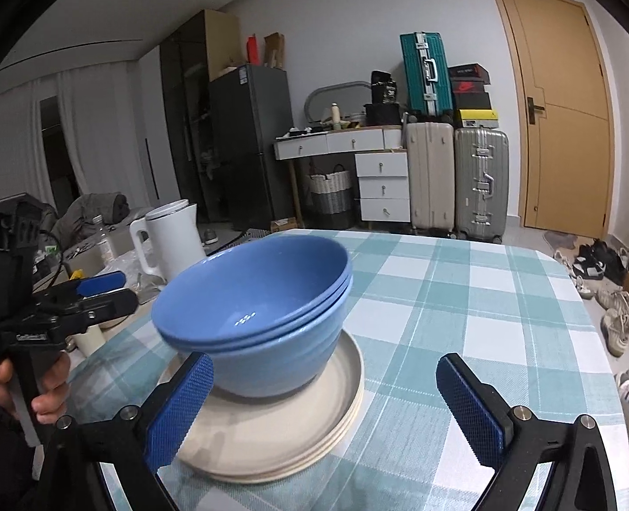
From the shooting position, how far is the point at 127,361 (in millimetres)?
326

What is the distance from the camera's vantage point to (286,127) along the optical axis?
2.488 meters

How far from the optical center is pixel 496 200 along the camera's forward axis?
153.2 centimetres

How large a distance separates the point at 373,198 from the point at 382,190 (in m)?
0.103

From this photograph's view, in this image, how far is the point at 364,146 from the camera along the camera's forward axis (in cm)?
188.2

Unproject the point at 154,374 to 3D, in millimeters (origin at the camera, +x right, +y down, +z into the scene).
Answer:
(-225, 158, 298)

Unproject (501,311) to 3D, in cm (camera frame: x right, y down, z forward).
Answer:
(27.3, 7.6, 31.8)

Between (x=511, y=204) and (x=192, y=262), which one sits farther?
(x=511, y=204)

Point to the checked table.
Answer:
[489,310]

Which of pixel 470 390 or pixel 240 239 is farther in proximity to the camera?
pixel 240 239

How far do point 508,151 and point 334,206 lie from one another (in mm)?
1449

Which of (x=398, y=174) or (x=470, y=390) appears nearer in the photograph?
(x=470, y=390)

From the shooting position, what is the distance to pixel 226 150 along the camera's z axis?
96.30 inches

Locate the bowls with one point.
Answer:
(255, 310)

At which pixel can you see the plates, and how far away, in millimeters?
(277, 430), 198 millimeters

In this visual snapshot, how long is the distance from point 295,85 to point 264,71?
0.408 metres

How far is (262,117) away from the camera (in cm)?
220.0

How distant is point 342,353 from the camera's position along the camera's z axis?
0.852 feet

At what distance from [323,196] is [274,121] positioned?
93.3 cm

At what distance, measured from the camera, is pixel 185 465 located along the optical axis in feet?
0.580
